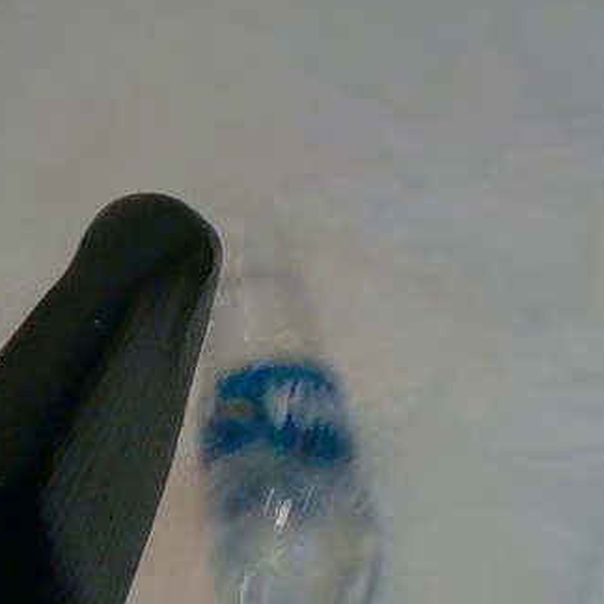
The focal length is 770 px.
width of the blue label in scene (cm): 3.5
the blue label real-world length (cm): 5.1
